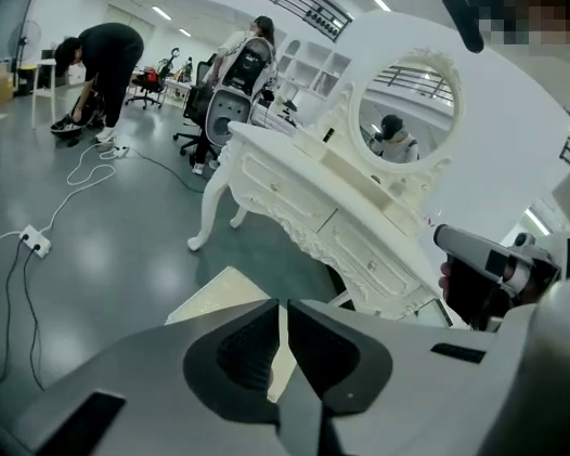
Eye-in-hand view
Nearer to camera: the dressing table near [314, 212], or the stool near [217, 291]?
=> the stool
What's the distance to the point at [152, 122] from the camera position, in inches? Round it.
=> roughly 68 in
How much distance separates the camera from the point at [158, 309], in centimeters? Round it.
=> roughly 65 cm
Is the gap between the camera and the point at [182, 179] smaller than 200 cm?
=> yes
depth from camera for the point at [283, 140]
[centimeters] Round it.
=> roughly 68 cm
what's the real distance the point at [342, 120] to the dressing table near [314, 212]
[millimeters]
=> roughly 523 mm
